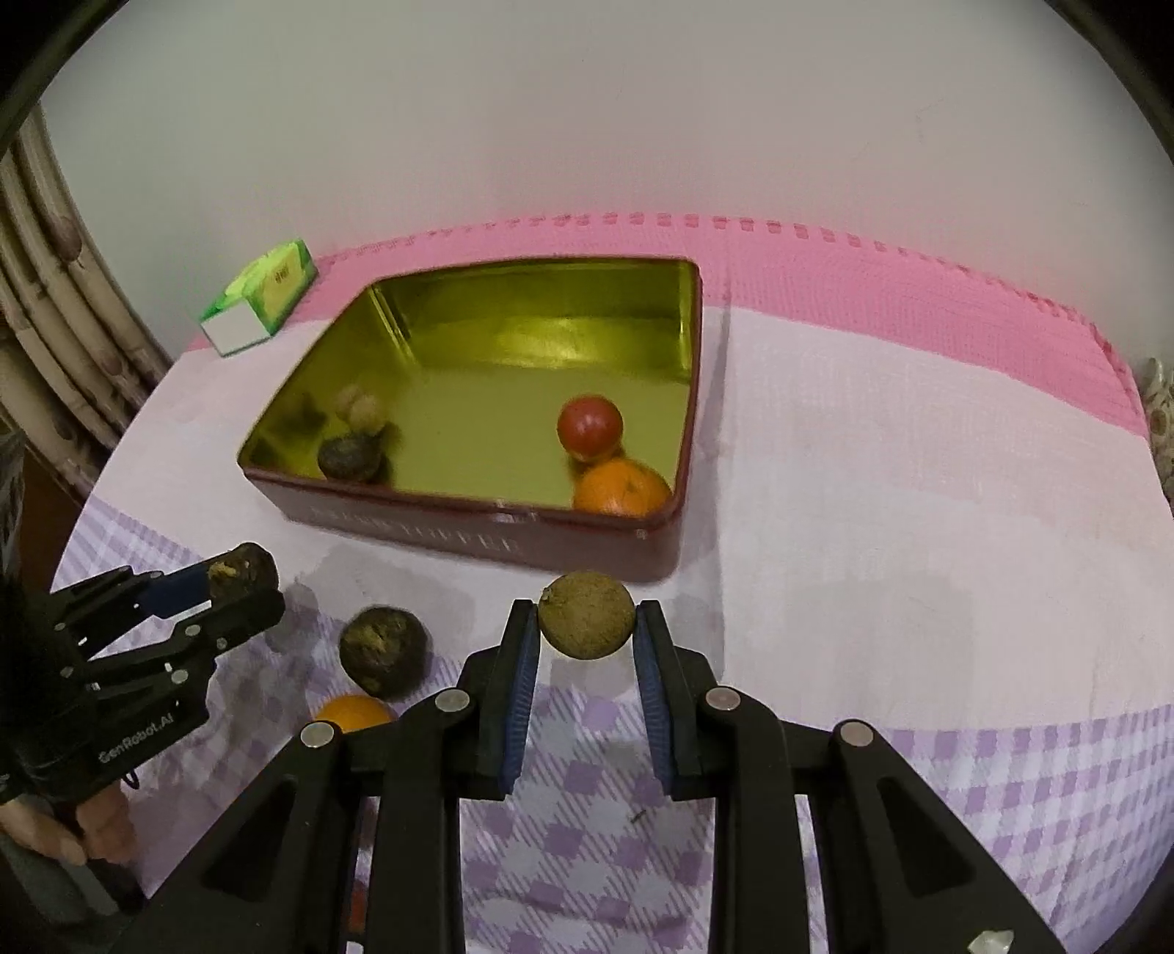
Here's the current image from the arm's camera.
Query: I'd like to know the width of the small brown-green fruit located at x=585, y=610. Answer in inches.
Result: Something like 0.9 inches.
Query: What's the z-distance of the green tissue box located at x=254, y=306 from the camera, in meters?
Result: Around 0.345 meters.
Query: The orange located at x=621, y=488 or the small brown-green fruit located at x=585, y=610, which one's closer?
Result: That's the small brown-green fruit.
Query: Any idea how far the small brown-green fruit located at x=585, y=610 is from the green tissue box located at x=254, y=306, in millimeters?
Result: Roughly 473 millimeters.
